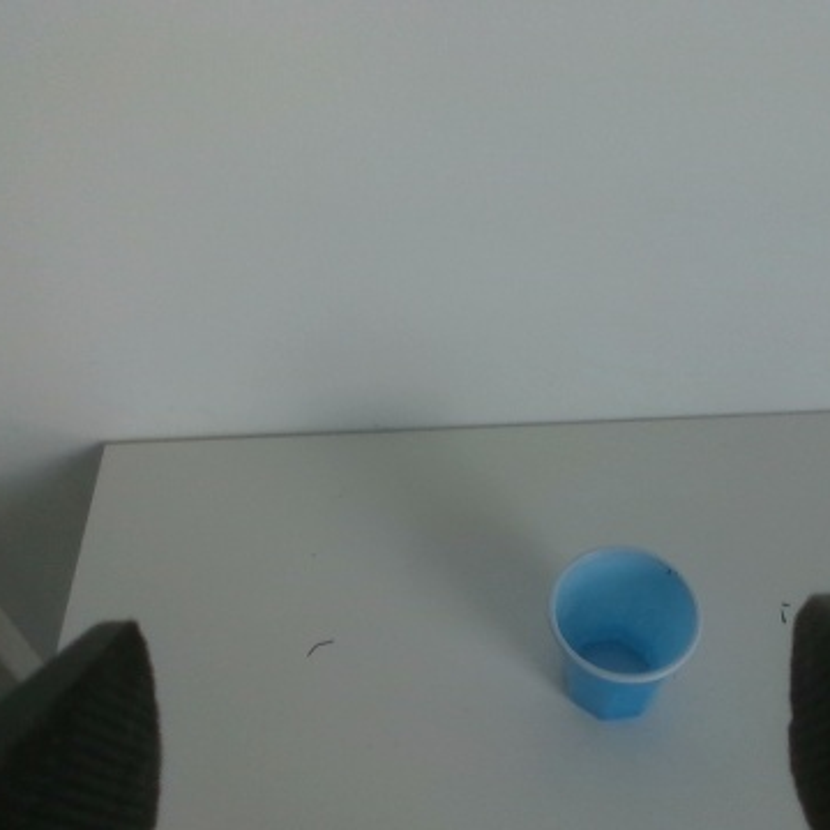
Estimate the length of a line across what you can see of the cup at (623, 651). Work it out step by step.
Actual size: about 9.0 cm
Edge pixels: (623, 549), (623, 720)
Size in pixels = 720 - 549 = 171 px
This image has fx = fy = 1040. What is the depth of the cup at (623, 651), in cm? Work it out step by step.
Distance = focal length * actual size / size in pixels = 1040 * 9.0 / 171 = 54.7 cm
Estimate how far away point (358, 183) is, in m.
0.509
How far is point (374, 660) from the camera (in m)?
0.567
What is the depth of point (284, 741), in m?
0.539
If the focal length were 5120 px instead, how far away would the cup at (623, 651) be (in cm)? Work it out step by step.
Distance = focal length * actual size / size in pixels = 5120 * 9.0 / 171 = 269.5 cm
